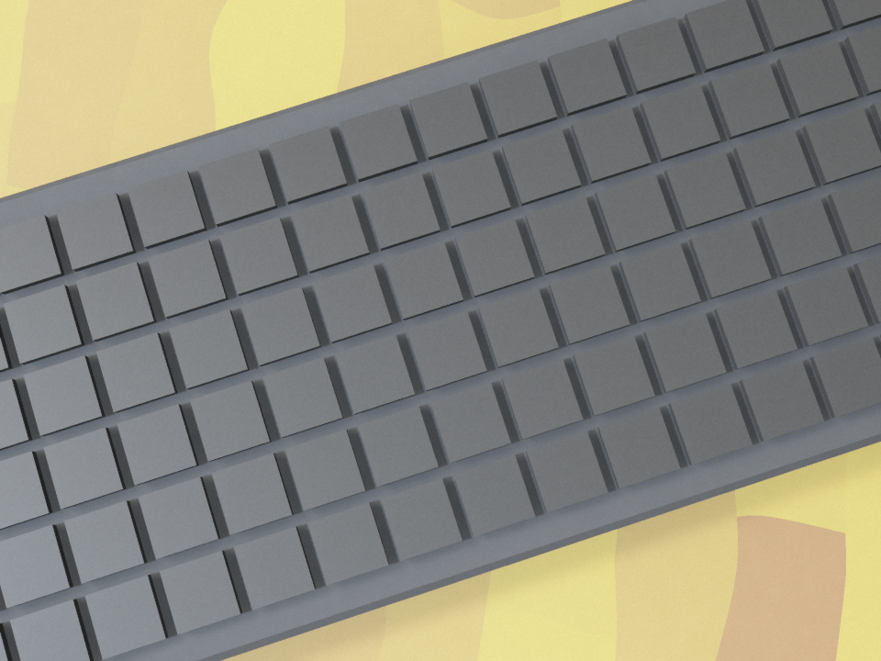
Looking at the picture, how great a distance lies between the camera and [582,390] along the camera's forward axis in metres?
0.299

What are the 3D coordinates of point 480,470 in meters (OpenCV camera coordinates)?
(0.010, 0.035, 0.293)

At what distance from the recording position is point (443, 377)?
296 millimetres

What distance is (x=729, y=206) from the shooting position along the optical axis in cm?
30.2

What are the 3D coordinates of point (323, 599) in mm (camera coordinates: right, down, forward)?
(-29, 67, 292)

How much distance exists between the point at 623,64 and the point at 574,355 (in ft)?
0.258

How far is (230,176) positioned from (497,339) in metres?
0.080

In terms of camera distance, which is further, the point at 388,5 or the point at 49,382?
the point at 388,5

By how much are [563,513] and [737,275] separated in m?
0.074

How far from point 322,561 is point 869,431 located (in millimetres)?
141

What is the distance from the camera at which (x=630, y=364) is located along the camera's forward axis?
0.297 meters

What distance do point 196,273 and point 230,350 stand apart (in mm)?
22

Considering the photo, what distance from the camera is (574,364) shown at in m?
0.300

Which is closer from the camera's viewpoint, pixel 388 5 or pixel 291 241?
pixel 291 241

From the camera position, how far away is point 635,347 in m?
0.297

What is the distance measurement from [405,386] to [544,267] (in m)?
0.046

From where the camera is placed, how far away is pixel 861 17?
309 millimetres

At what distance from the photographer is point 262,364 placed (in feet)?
0.977

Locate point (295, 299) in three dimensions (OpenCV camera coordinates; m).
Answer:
(-0.037, -0.008, 0.299)

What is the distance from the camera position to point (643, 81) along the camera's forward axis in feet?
1.005
